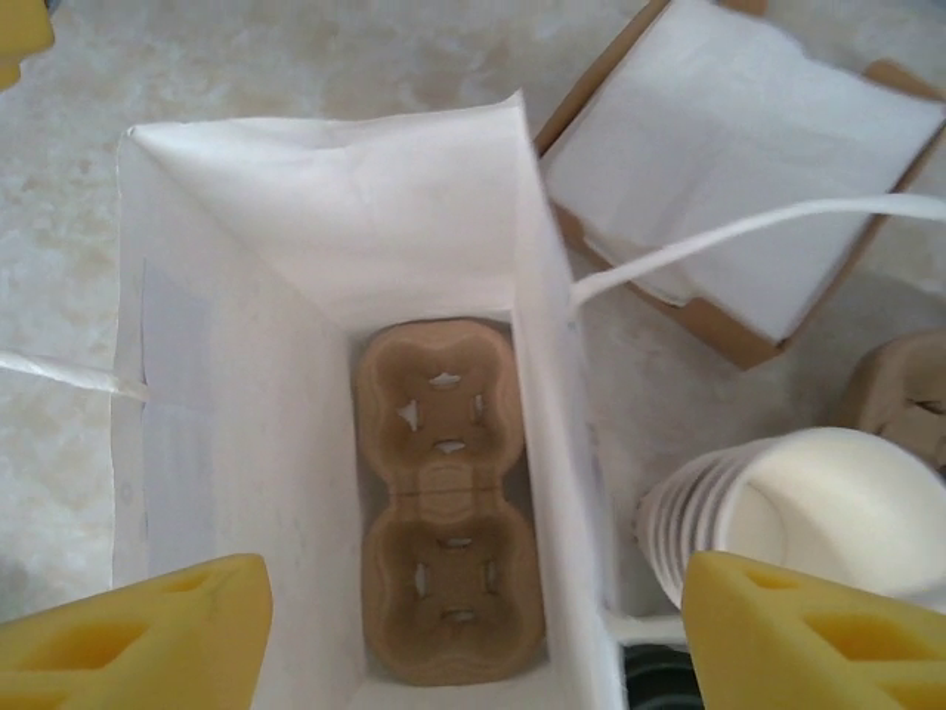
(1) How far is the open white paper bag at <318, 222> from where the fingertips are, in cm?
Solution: 16.7 cm.
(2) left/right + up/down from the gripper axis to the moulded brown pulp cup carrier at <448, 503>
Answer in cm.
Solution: 1.5 cm to the left, then 15.8 cm down.
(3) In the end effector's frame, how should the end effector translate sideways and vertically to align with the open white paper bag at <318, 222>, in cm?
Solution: 5.9 cm to the left, then 2.3 cm up.
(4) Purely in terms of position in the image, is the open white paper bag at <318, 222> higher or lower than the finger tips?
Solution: Higher.
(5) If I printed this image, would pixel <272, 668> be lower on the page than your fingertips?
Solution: Yes.
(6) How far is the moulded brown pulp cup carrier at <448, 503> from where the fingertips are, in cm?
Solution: 26.3 cm.
